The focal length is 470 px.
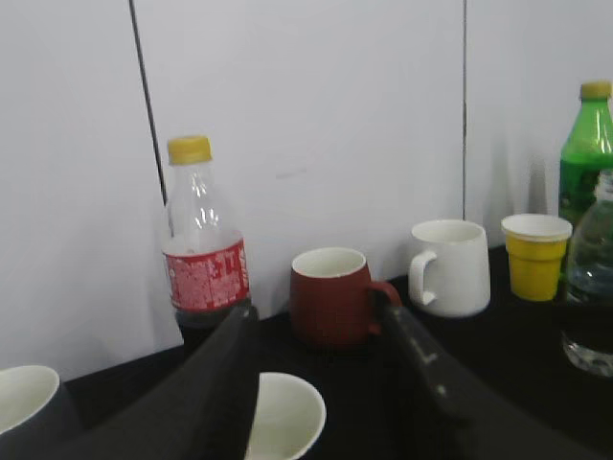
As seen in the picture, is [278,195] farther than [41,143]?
Yes

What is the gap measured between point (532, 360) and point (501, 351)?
0.090 feet

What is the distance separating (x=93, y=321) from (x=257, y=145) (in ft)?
0.780

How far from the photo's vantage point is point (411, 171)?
23.98 inches

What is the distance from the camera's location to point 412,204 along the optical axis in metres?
0.621

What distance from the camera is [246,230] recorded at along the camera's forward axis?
51.7cm

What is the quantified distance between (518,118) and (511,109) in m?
0.019

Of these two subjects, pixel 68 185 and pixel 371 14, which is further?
pixel 371 14

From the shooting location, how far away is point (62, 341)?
44.5 cm

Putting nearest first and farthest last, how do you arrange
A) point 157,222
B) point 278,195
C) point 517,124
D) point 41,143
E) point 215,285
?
point 215,285 → point 41,143 → point 157,222 → point 278,195 → point 517,124

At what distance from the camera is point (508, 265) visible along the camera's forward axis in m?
0.637

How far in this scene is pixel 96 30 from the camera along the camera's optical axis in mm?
412

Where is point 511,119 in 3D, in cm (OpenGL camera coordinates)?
(29.1, 13.4, -67.4)

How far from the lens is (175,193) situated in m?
0.359

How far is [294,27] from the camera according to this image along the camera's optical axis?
499 mm

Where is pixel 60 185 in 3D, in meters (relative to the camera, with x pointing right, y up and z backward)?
(-0.218, 0.025, -0.421)

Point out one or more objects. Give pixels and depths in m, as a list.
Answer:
- yellow cup (536, 254): 0.523 m

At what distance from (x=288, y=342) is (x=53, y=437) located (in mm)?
234
